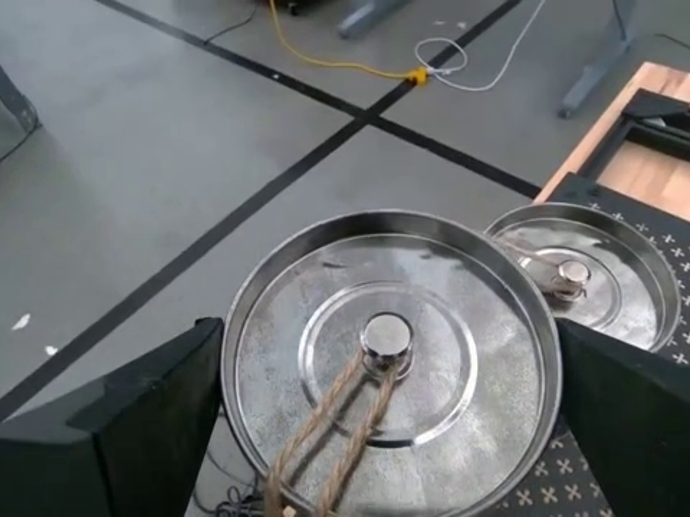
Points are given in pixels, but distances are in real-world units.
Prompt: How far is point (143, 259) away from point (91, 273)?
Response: Around 0.17 meters, point to point.

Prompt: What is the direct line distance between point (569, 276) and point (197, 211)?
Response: Close to 1.67 meters.

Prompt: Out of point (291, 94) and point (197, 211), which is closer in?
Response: Point (197, 211).

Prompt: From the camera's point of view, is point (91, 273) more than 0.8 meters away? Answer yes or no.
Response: yes

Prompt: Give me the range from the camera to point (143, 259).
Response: About 1.59 meters from the camera.

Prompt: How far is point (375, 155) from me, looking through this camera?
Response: About 1.85 meters.

